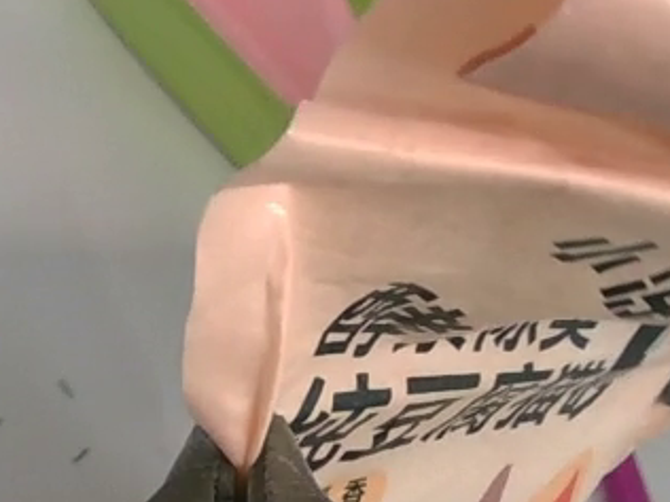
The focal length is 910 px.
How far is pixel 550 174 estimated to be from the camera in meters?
0.138

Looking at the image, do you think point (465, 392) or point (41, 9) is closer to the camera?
point (465, 392)

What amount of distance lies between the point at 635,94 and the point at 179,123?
50.7 centimetres

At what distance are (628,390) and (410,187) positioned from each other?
0.130 m

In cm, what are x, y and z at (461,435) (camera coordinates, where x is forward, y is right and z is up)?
(19.0, 2.6, -3.9)

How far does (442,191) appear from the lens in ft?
0.438

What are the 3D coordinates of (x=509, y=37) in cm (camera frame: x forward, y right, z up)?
(12.7, 2.3, 2.8)

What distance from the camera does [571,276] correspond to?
16.0cm

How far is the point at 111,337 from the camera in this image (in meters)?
0.474

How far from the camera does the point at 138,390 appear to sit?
463 millimetres

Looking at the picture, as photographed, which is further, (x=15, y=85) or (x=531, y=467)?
(x=15, y=85)

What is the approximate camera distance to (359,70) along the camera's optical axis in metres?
0.129

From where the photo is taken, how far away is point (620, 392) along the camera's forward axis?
0.232 metres

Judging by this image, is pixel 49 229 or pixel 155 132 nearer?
pixel 49 229

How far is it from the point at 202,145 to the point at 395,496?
1.505ft

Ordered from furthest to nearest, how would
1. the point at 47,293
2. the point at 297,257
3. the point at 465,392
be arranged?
the point at 47,293, the point at 465,392, the point at 297,257

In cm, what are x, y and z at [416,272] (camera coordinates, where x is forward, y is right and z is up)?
(14.5, 1.2, -0.4)

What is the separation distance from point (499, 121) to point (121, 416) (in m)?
0.353

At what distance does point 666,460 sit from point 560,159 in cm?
64.1

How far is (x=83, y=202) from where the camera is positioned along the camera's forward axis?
0.521m

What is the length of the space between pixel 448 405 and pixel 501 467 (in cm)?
4.0

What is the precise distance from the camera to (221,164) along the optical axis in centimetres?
61.8

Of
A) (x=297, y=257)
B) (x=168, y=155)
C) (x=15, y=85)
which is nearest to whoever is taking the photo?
(x=297, y=257)
